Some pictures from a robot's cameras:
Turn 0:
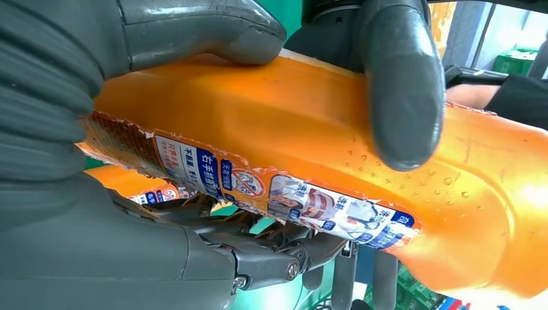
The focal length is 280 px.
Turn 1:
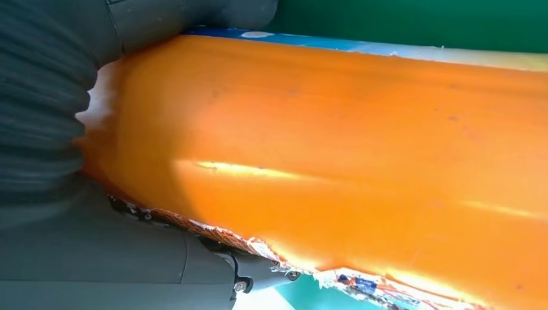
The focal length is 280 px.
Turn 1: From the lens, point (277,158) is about 71 mm away.
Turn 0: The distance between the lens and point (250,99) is 92 mm.
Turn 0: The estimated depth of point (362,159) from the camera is 88 mm.
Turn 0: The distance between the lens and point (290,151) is 92 mm.
